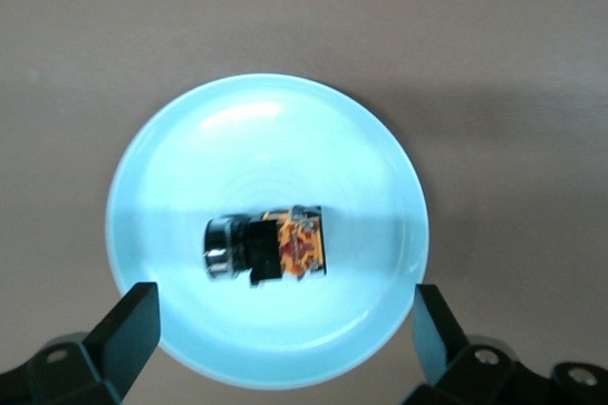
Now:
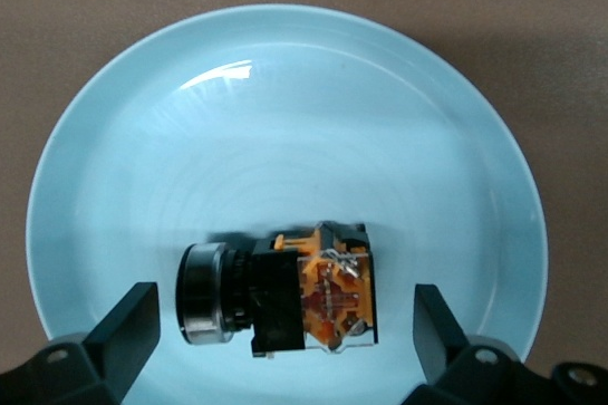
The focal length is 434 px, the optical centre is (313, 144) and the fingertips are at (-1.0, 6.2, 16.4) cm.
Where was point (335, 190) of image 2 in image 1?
[302, 185]
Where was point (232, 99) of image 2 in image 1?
[238, 129]
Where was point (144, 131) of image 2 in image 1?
[182, 149]
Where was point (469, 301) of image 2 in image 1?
[387, 252]
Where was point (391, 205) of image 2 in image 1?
[337, 195]
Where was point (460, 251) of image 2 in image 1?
[380, 222]
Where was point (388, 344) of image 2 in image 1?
[334, 275]
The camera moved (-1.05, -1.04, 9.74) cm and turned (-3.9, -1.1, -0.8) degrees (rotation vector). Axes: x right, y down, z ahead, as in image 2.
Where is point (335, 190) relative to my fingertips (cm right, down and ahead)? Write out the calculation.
In image 1: (302, 185)
Lens distortion: small
Without the rotation = (302, 185) rotated by (3.9, 1.1, 0.8) degrees = (310, 155)
Disparity in y = 155 - 190 = -35 px
Pixels from centre = 155 - 144 = 11 px
Depth = (focal length · move down - pixels from centre · move ahead) / disparity = (434 · (-1.04) - 11 · 9.74) / (-35) = (-451.36 - 107.14) / (-35) = -558.5 / (-35) = 16.0 cm
Right of the camera = (x - centre x) · depth / focal length = (335 - 313) · 16.0 / 434 = 0.8 cm
Down from the camera = (y - centre y) · depth / focal length = (190 - 144) · 16.0 / 434 = 1.7 cm
Offset = (right, down, depth) - fingertips = (0.8, 1.7, 16.0) - (-1.0, 6.2, 16.4) = (1.8, -4.5, -0.4) cm
Between the fingers? no
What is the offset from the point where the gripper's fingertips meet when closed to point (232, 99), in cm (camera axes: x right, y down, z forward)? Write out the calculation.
In image 1: (238, 129)
Lens distortion: small, but the shift is too small to rely on once the turn is undone
Depth ≈ 15.7 cm
Right of the camera = (x - centre x) · depth / focal length = (232 - 313) · 15.7 / 434 = -2.9 cm
Down from the camera = (y - centre y) · depth / focal length = (99 - 144) · 15.7 / 434 = -1.6 cm
Offset = (right, down, depth) - fingertips = (-2.9, -1.6, 15.7) - (-1.0, 6.2, 16.4) = (-1.9, -7.8, -0.7) cm
Between the fingers? no
